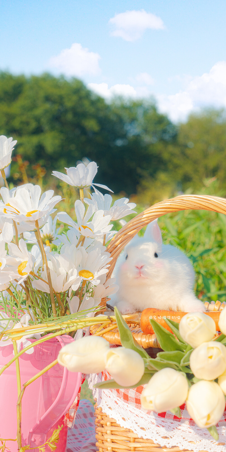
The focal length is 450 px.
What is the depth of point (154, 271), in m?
0.788
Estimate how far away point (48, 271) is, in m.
0.569
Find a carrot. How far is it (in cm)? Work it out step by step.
Position in the image: (168, 315)
Opposite edges: (140, 319), (219, 315)
Apparent size = sqrt((219 - 140)^2 + (319 - 315)^2) = 79 px
Actual size: about 9.9 cm
Depth = focal length * actual size / apparent size = 450 * 9.9 / 79 = 56.4 cm
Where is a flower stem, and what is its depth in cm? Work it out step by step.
Position in the image: (47, 270)
Opposite edges: (36, 219), (56, 317)
Apparent size = sqrt((56 - 36)^2 + (317 - 219)^2) = 100 px
Actual size: about 12.5 cm
Depth = focal length * actual size / apparent size = 450 * 12.5 / 100 = 56.2 cm
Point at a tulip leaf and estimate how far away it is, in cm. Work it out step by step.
Position in the image: (117, 386)
Opposite edges: (93, 387), (155, 372)
Apparent size = sqrt((155 - 93)^2 + (387 - 372)^2) = 64 px
Actual size: about 6.0 cm
Depth = focal length * actual size / apparent size = 450 * 6.0 / 64 = 42.2 cm
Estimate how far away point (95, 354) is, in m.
0.414
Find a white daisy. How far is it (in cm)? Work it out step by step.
Position in the image: (80, 176)
Opposite edges: (52, 173), (111, 190)
Apparent size = sqrt((111 - 52)^2 + (190 - 173)^2) = 61 px
Actual size: about 8.3 cm
Depth = focal length * actual size / apparent size = 450 * 8.3 / 61 = 61.2 cm
